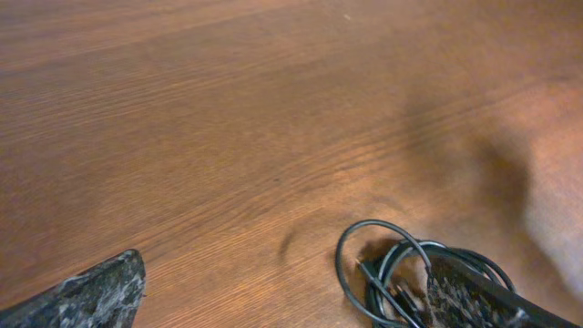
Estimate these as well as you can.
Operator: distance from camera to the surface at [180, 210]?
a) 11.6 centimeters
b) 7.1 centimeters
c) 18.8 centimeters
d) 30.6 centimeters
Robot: d)
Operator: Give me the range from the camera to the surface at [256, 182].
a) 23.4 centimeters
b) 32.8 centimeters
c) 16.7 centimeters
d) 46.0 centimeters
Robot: b)
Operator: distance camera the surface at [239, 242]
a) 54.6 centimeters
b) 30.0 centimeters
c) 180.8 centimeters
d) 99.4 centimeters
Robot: b)
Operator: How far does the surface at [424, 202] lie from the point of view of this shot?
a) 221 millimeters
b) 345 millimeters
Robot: b)
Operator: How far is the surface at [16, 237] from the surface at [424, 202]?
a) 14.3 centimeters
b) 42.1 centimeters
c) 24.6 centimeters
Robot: b)
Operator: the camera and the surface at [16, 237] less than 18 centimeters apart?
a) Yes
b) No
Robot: b)
